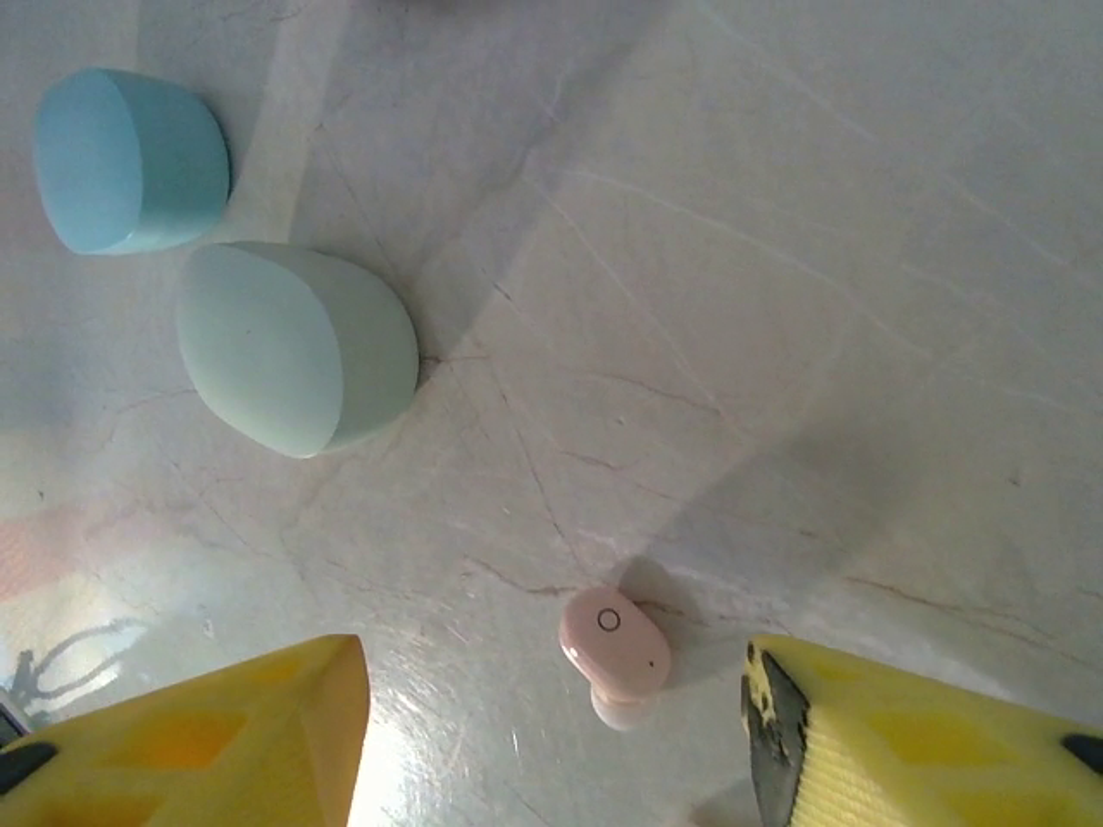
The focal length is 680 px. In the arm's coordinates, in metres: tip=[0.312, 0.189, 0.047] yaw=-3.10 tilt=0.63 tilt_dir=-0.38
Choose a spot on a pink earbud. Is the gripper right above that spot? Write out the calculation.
Pink earbud: pixel (614, 646)
Where the gripper would land: (666, 572)
Error right in the image ≈ -0.004 m
Error up in the image ≈ -0.011 m
Image right, in the arm's axes = (cos(yaw), sin(yaw)) = (cos(-3.10), sin(-3.10)) = (-0.999, -0.042)
Image up, in the arm's axes = (-sin(yaw), cos(yaw)) = (0.042, -0.999)
Move = error right × image right + error up × image up = -0.004 × (-0.999, -0.042) + (-0.011) × (0.042, -0.999) = (0.004, 0.011) m
Target = tip + move = (0.312, 0.189) + (0.004, 0.011) = (0.316, 0.200) m
Distance to move = √(0.004² + 0.011²) = 0.012 m
Lined up (within 0.02 m)? 0.012 < 0.02, so yes
